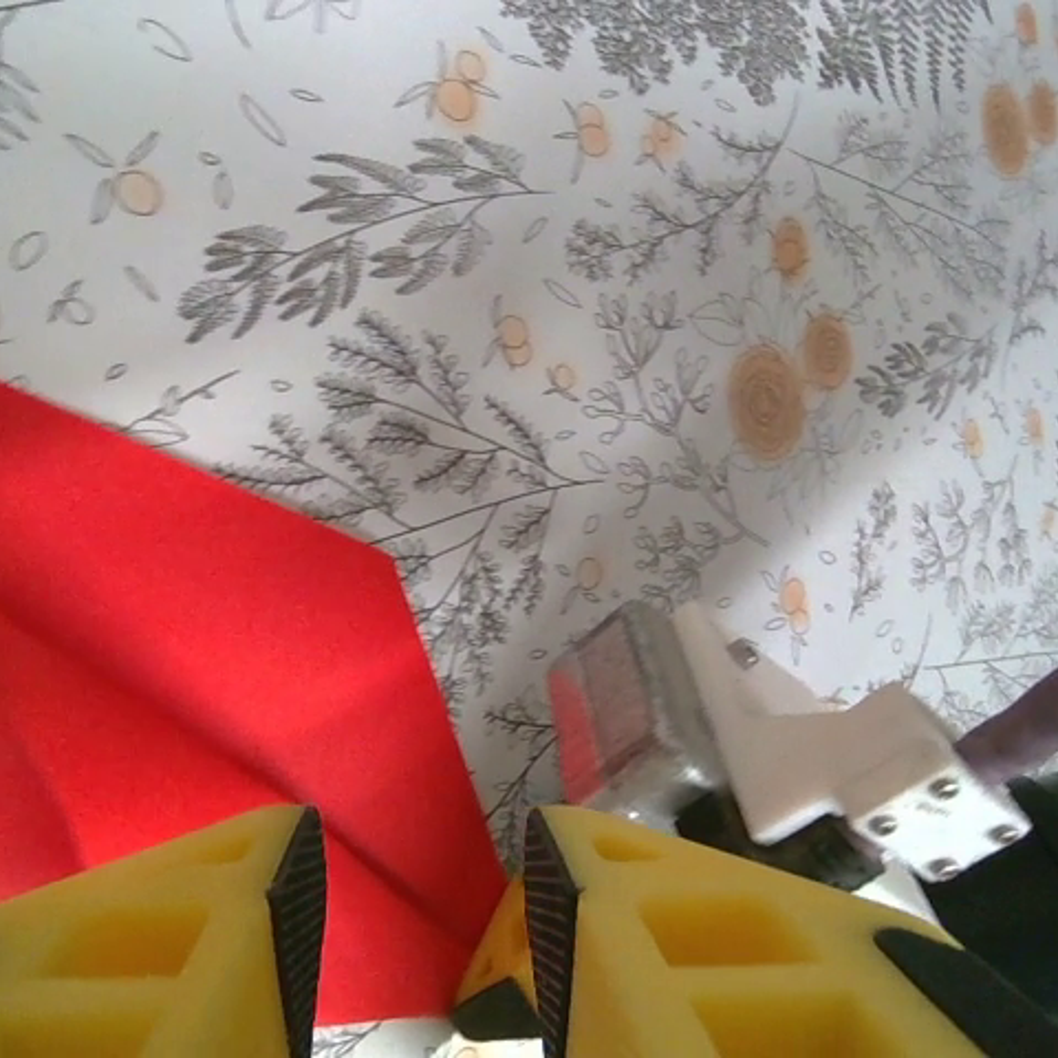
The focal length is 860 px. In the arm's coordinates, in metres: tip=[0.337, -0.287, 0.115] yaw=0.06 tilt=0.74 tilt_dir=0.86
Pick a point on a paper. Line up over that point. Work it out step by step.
Paper: at (115, 662)
Going straight down, the gripper lands at: (164, 721)
Gap right in the image ~ -0.010 m
Gap up in the image ~ 0.013 m
Image right, in the arm's axes = (cos(yaw), sin(yaw)) = (cos(0.06), sin(0.06)) = (0.998, 0.060)
Image up, in the arm's axes = (-sin(yaw), cos(yaw)) = (-0.060, 0.998)
Move = gap right * image right + gap up * image up = -0.010 * (0.998, 0.060) + 0.013 * (-0.060, 0.998) = (-0.011, 0.012) m
Goal = tip + move = (0.337, -0.287) + (-0.011, 0.012) = (0.326, -0.275) m
Distance to move = sqrt((-0.011)**2 + 0.012**2) = 0.016 m
Already lined up (within 0.02 m)? 0.016 < 0.02, so yes
